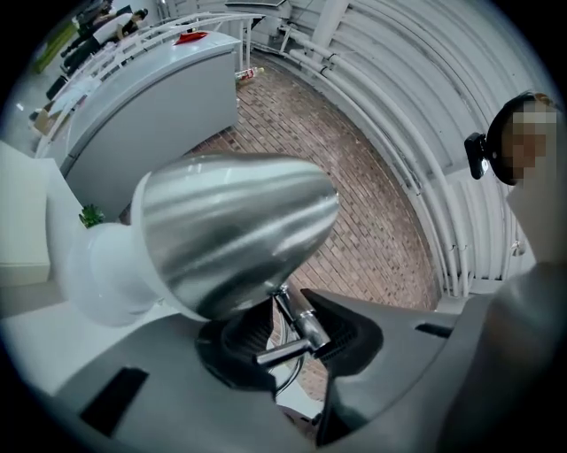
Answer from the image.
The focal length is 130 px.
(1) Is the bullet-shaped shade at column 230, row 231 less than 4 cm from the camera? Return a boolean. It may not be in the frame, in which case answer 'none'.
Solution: false
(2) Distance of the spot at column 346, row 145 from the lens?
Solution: 107.3 cm
